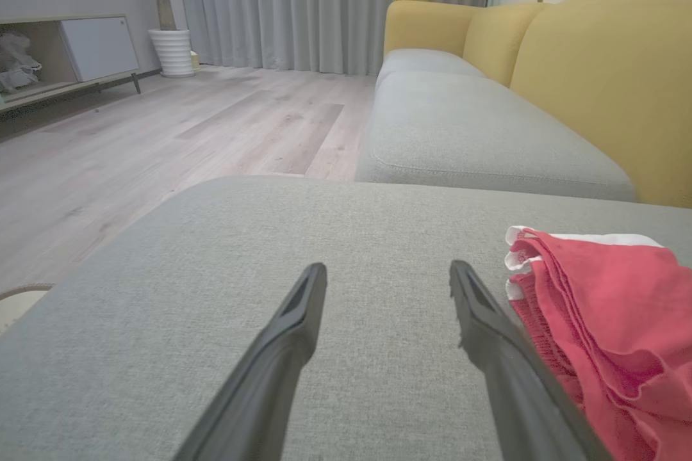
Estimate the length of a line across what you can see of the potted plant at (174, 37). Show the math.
Physical size ≈ 32.0 cm
Edges: (153, 44), (189, 33)
Apparent size = sqrt((189 - 153)^2 + (44 - 33)^2) = 38 px
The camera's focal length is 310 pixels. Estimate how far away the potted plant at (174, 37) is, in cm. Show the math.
Depth = focal length * physical size / apparent size = 310 * 32.0 / 38 = 261.1 cm
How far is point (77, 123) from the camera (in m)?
1.64
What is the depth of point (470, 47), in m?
2.22
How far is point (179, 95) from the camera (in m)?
2.25
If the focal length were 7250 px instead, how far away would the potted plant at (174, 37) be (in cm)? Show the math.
Depth = focal length * physical size / apparent size = 7250 * 32.0 / 38 = 6105.3 cm
